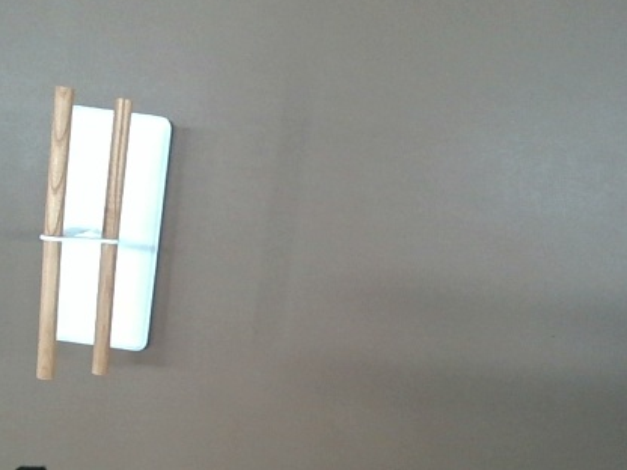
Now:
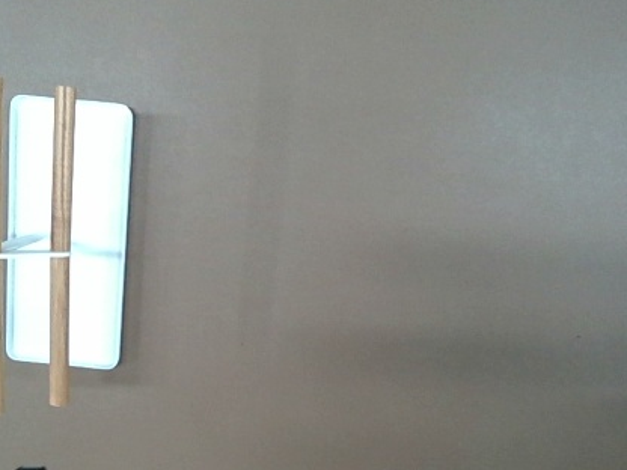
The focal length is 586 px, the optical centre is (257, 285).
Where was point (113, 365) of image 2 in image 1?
[142, 347]
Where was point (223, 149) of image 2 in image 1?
[249, 160]
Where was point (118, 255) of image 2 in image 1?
[151, 249]
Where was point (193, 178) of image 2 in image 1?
[221, 184]
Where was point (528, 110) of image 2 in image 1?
[512, 137]
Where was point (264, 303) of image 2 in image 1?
[278, 296]
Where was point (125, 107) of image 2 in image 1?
[166, 120]
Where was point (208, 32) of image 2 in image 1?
[240, 59]
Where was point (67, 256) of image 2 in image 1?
[115, 243]
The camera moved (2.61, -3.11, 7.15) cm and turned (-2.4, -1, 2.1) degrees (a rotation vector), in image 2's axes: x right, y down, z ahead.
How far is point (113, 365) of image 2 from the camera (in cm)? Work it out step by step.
Same point in image 1: (142, 347)
Lens distortion: small
With the camera's turn undone = (142, 347) rotated by (2.4, 1, -2.1) degrees = (155, 326)
Disparity in x = 155 - 113 = 42 px
Pixels from centre = 155 - 257 = -102 px
Depth = (focal length * move right - pixels from centre * move ahead) / disparity = (586 * 2.61 - (-102) * 7.15) / 42 = (1529.46 - (-729.3)) / 42 = 2258.76 / 42 = 53.8 cm
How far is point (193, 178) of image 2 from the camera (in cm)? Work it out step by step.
Same point in image 1: (221, 184)
Lens distortion: small
With the camera's turn undone = (221, 184) rotated by (2.4, 1, -2.1) degrees = (227, 160)
Disparity in x = 227 - 193 = 34 px
Pixels from centre = 227 - 257 = -30 px
Depth = (focal length * move right - pixels from centre * move ahead) / disparity = (586 * 2.61 - (-30) * 7.15) / 34 = (1529.46 - (-214.5)) / 34 = 1743.96 / 34 = 51.3 cm
